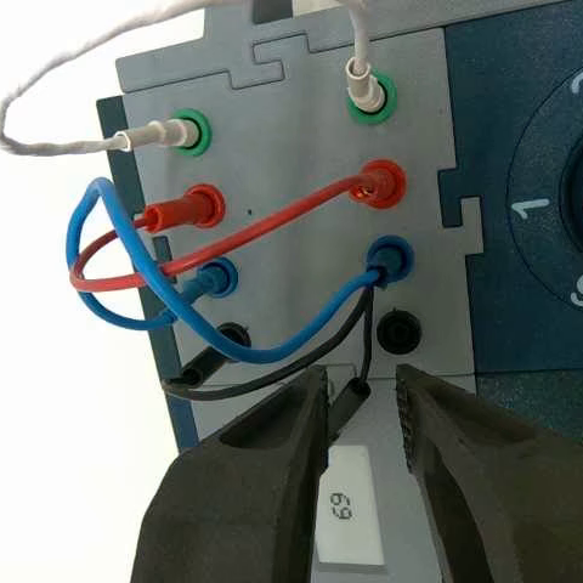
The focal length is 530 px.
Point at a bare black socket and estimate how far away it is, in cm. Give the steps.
Position in the image: (398, 332)
Opposite edges: (377, 332), (422, 332)
Span in the image = 422 - 377 = 45 px
Real span ≈ 1.4 cm
Depth = focal length * real span / span in the image = 530 * 1.4 / 45 = 16.5 cm
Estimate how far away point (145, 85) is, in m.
0.161
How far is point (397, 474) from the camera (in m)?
0.176
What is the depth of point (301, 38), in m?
0.146
